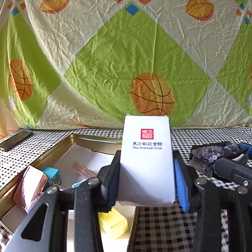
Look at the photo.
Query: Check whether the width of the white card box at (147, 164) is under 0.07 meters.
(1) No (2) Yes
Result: (2) Yes
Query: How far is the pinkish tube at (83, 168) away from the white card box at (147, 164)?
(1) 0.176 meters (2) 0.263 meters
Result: (1) 0.176 meters
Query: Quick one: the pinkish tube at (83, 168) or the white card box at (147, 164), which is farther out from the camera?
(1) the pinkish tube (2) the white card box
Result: (1) the pinkish tube
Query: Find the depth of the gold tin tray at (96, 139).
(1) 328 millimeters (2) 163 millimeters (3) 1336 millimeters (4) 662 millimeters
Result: (1) 328 millimeters
